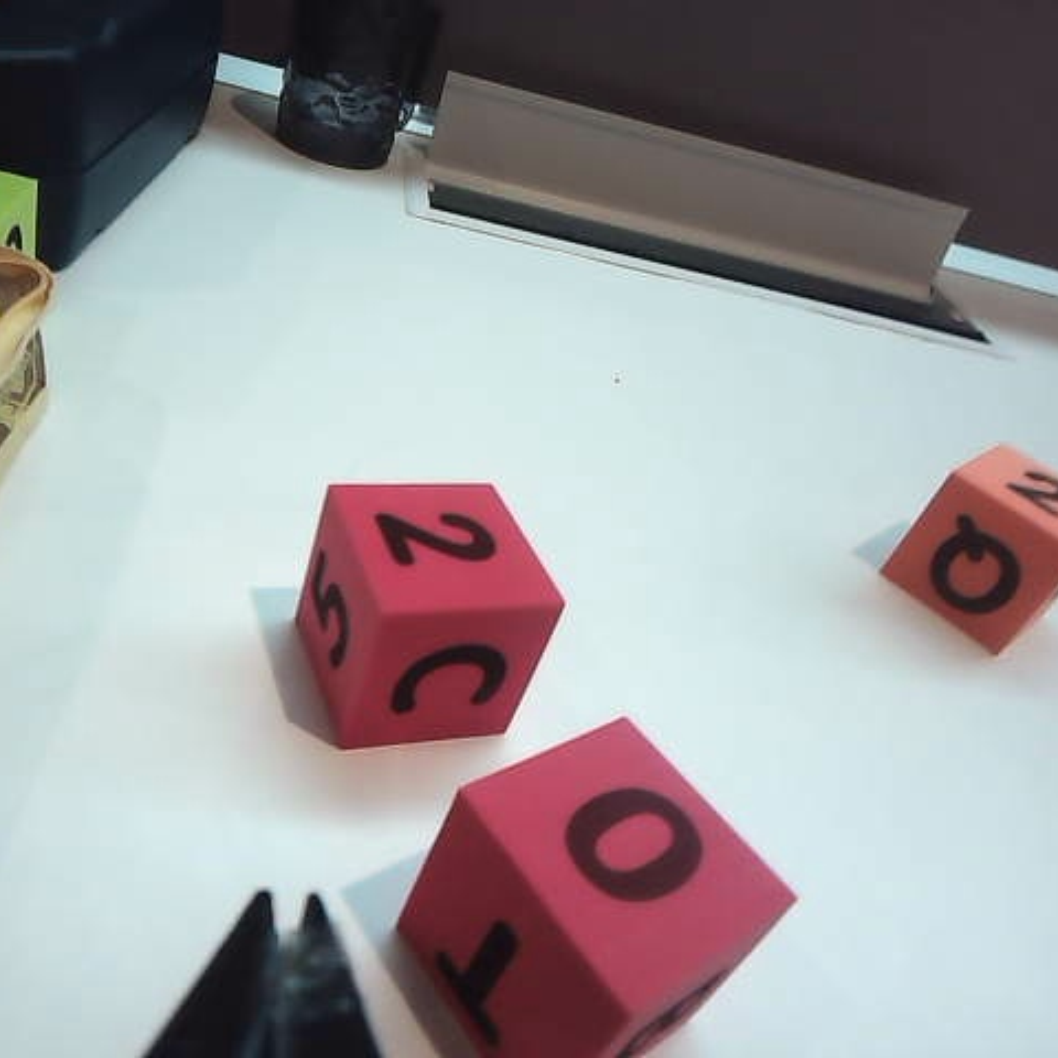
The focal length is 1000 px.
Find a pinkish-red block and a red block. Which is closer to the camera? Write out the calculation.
Pinkish-red block: at (587, 902), depth: about 18.5 cm
Red block: at (984, 556), depth: about 36.8 cm
Depths: 18.5 < 36.8
Closer to the camera: pinkish-red block
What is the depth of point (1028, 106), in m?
0.666
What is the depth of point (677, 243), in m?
0.656
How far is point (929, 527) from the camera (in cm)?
38.1
